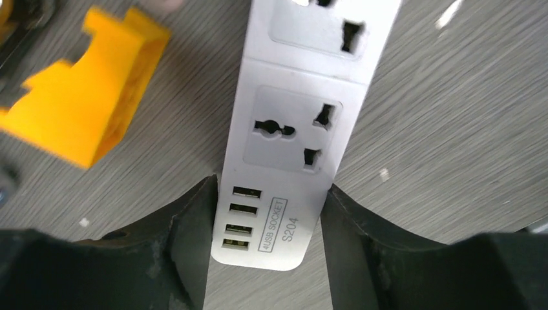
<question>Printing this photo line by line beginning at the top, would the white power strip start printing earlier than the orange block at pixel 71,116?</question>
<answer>Yes.</answer>
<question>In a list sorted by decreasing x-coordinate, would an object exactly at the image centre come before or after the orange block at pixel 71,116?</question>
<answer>Before.</answer>
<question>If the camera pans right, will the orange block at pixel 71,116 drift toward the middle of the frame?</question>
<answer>No.</answer>
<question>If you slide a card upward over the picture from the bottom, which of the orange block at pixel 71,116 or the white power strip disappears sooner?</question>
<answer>The orange block.</answer>
